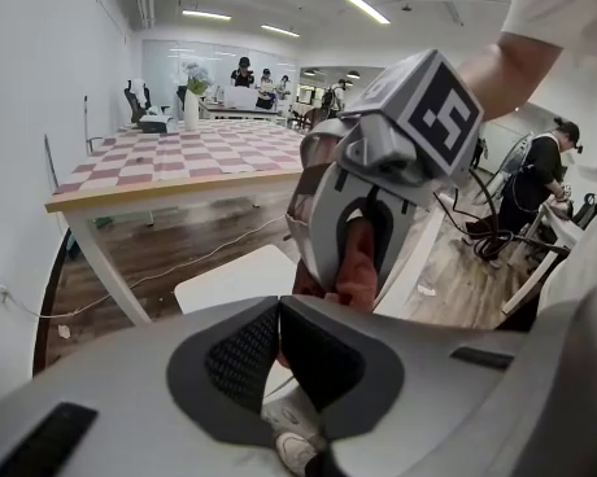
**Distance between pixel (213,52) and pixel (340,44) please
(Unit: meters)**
2.85 metres

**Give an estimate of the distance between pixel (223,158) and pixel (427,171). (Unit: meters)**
0.53 metres

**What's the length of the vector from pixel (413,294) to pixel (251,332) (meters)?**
1.40 metres

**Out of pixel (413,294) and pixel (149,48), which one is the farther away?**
pixel (149,48)

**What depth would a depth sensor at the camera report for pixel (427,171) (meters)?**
0.14 metres

